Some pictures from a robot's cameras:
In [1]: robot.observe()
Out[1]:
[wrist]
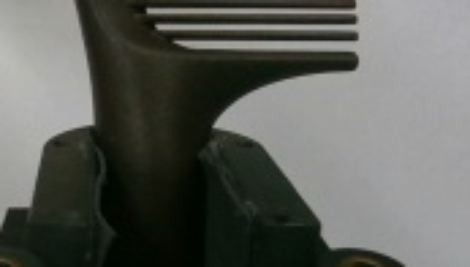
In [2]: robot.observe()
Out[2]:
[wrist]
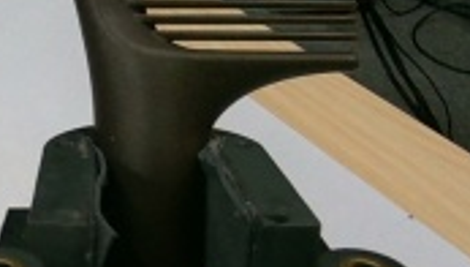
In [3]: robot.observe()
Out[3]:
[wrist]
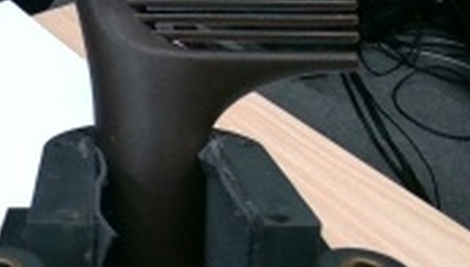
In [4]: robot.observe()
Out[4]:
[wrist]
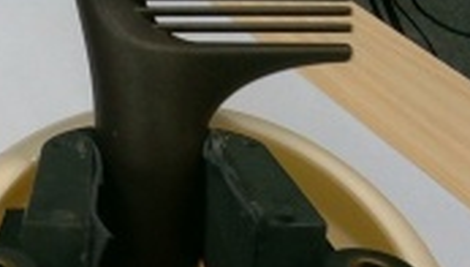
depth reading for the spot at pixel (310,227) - 7.6 cm
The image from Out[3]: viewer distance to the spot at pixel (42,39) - 42.1 cm
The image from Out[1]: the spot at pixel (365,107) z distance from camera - 23.4 cm
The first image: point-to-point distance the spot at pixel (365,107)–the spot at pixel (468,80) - 4.3 cm
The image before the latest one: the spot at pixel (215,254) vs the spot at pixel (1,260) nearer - the spot at pixel (1,260)
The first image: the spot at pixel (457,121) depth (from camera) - 23.7 cm
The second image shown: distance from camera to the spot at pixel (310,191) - 36.7 cm
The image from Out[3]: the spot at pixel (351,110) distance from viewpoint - 166.1 cm
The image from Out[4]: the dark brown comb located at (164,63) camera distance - 9.1 cm
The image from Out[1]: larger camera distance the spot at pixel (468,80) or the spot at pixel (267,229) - the spot at pixel (468,80)
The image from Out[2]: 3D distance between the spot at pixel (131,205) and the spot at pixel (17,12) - 42.5 cm
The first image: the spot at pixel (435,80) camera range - 24.5 cm
